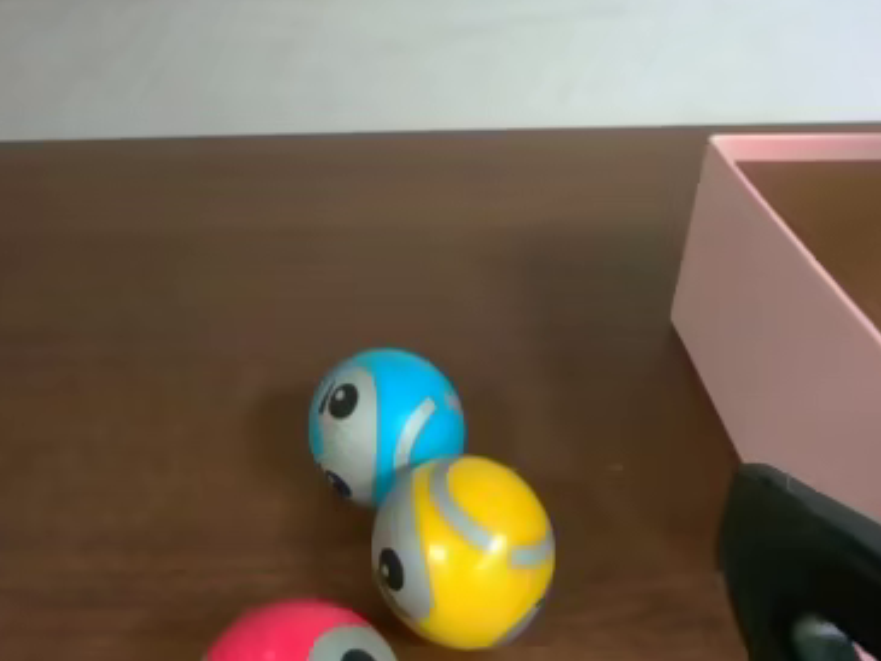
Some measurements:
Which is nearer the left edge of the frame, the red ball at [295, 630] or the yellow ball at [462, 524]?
the red ball
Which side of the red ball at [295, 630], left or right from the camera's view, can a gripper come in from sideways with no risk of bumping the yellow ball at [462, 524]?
left
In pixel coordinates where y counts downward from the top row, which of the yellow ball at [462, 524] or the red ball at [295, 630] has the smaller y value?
the yellow ball
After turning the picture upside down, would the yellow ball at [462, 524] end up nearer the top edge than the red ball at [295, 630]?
no
